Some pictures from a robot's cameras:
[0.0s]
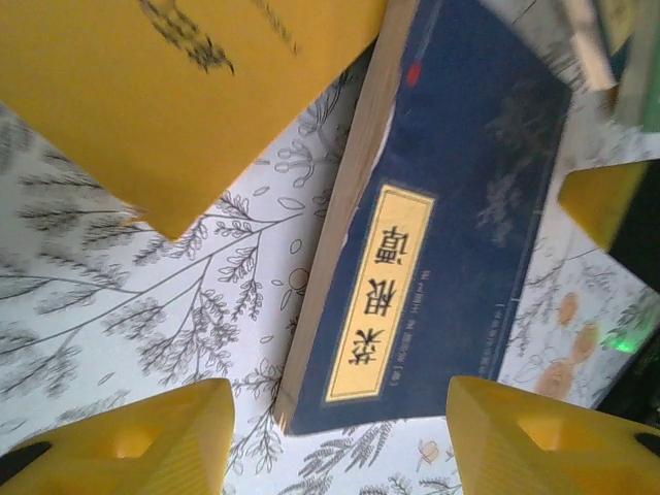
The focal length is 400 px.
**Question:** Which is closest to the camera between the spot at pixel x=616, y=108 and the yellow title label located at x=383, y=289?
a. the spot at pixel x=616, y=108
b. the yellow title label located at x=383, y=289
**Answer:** b.

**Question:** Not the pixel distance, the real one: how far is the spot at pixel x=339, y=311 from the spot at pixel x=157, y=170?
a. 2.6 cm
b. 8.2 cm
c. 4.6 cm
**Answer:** b.

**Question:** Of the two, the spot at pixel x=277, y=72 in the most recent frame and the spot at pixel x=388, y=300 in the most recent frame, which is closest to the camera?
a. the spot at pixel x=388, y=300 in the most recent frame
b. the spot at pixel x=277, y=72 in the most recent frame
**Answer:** b.

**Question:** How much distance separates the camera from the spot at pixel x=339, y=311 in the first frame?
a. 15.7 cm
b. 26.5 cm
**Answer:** a.

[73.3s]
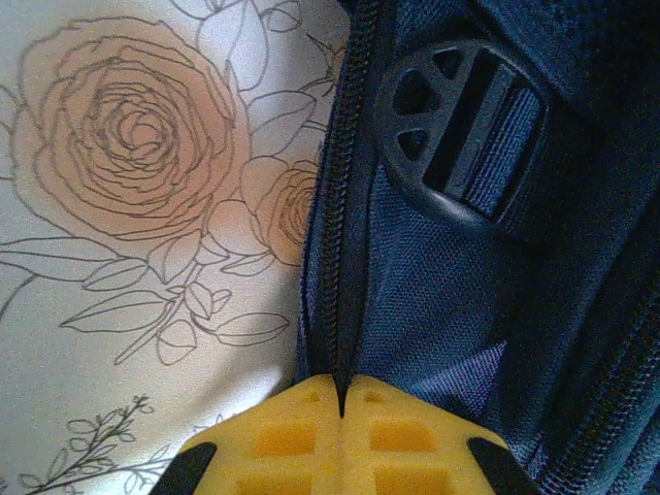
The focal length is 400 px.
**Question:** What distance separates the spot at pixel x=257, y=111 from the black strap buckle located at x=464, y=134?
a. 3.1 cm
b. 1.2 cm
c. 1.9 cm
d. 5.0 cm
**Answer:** d.

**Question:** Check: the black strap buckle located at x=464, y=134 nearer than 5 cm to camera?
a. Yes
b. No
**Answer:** b.

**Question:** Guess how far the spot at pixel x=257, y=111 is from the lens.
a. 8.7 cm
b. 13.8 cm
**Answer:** a.

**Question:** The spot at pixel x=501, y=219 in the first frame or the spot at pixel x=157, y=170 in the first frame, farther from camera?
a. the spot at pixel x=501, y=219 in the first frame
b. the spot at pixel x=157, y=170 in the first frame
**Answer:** a.

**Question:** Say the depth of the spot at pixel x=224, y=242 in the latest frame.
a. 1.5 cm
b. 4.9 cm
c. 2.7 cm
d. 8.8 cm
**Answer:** d.

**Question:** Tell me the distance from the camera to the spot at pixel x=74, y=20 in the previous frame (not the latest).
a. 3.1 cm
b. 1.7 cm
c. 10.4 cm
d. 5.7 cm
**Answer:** c.

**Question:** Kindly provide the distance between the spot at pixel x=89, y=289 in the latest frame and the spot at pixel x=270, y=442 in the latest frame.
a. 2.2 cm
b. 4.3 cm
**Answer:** b.

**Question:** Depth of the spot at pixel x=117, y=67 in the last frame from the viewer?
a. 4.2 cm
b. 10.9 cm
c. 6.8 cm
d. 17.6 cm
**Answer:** c.

